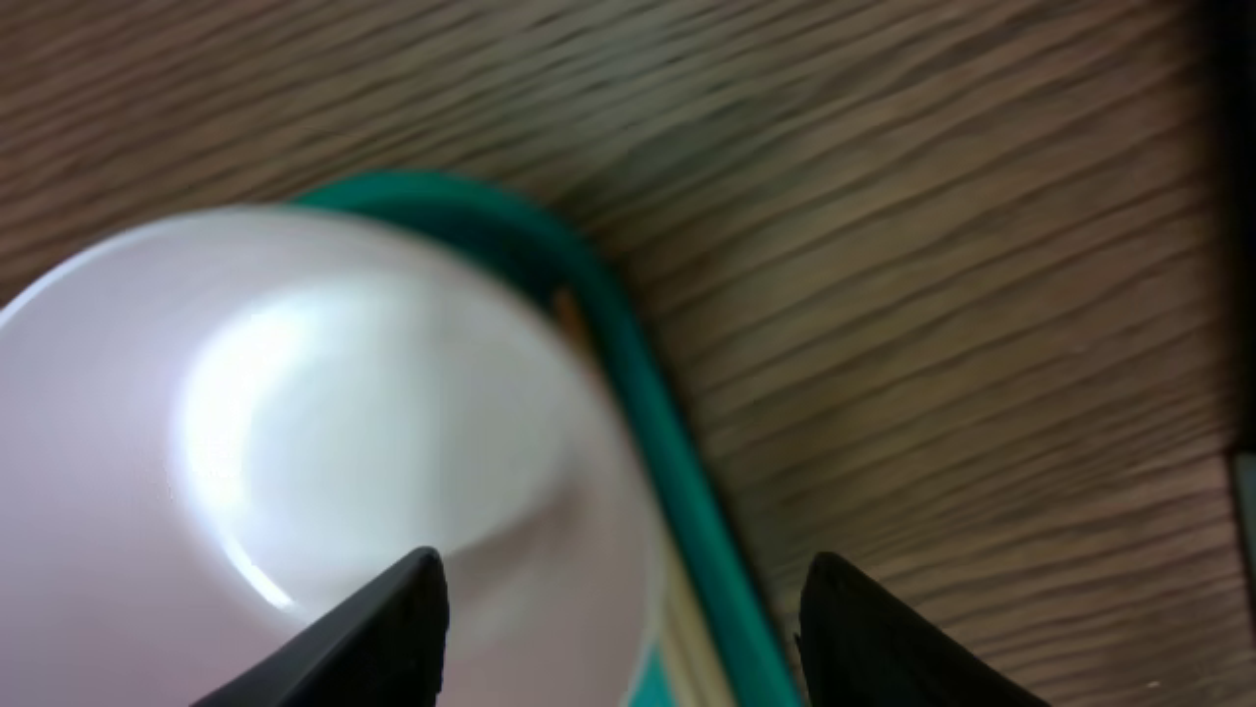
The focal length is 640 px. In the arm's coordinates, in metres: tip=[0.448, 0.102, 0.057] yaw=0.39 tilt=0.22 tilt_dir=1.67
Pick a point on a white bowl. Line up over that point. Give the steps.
White bowl: pixel (299, 405)
Going straight down, the gripper lands at: (607, 439)
Gap right in the image ≈ -0.066 m
Gap up in the image ≈ 0.014 m
Image right, in the arm's axes = (cos(yaw), sin(yaw)) = (cos(0.39), sin(0.39)) = (0.925, 0.380)
Image up, in the arm's axes = (-sin(yaw), cos(yaw)) = (-0.380, 0.925)
Move = gap right × image right + gap up × image up = -0.066 × (0.925, 0.380) + 0.014 × (-0.380, 0.925) = (-0.066, -0.012) m
Goal = tip + move = (0.448, 0.102) + (-0.066, -0.012) = (0.382, 0.090) m
Length of the move = √((-0.066)² + (-0.012)²) = 0.067 m
Lined up already (within 0.02 m)? 0.067 ≥ 0.02, so no
